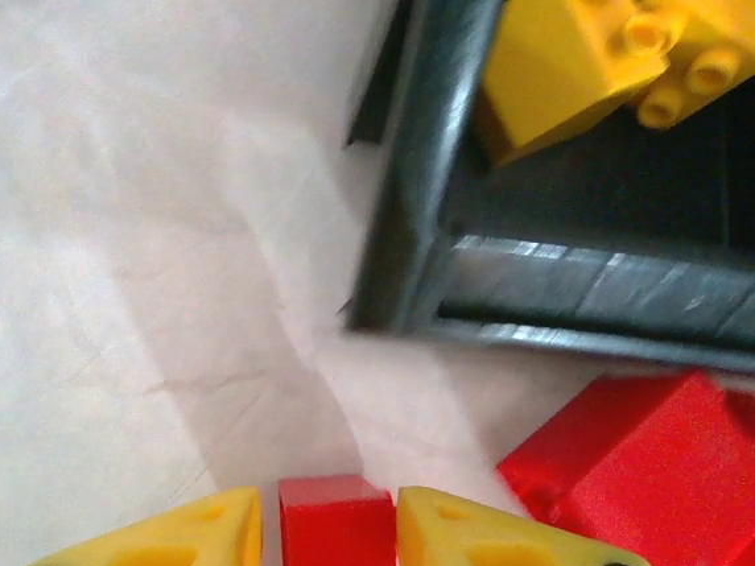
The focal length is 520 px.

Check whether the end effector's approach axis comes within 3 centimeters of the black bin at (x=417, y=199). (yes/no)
No.

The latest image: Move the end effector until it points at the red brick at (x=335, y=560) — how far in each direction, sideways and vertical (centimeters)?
0.1 centimeters to the right; 0.9 centimeters down.

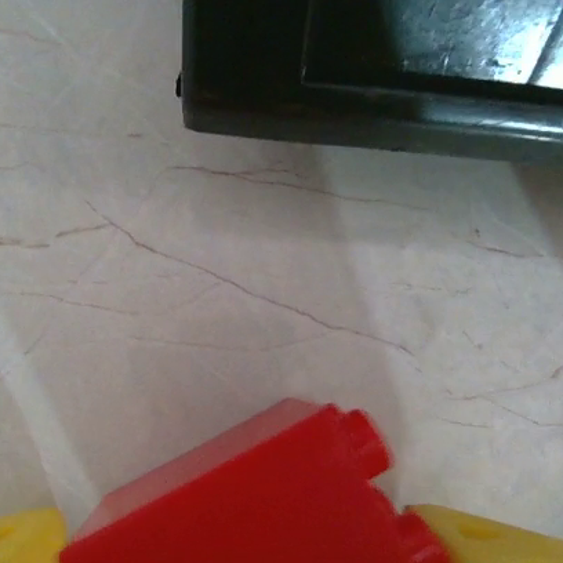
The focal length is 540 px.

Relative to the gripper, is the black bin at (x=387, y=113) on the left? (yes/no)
No.

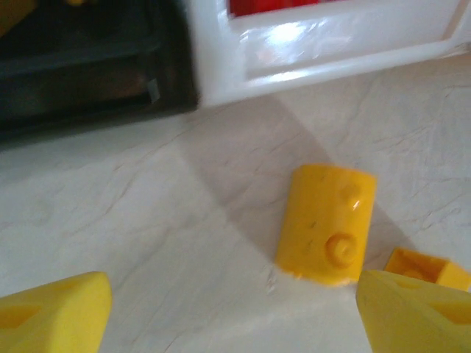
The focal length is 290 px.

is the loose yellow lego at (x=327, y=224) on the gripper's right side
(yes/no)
Yes.

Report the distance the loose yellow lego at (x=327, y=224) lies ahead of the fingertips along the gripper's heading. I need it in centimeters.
2.5 centimeters.

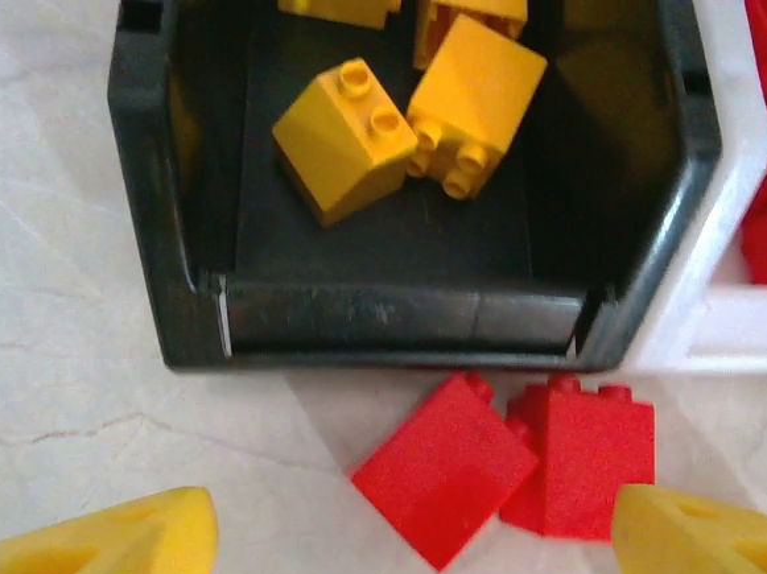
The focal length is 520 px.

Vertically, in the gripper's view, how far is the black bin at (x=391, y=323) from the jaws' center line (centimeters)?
1.4 centimeters up.

